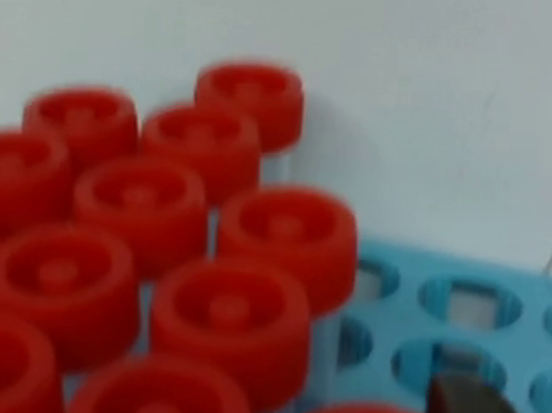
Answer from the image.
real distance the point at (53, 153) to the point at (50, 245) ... 3.4 cm
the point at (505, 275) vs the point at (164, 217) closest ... the point at (164, 217)
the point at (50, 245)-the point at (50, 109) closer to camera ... the point at (50, 245)
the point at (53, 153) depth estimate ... 22.6 cm
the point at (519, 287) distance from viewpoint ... 28.8 cm
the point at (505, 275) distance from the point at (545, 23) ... 6.9 cm
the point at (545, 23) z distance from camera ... 26.4 cm
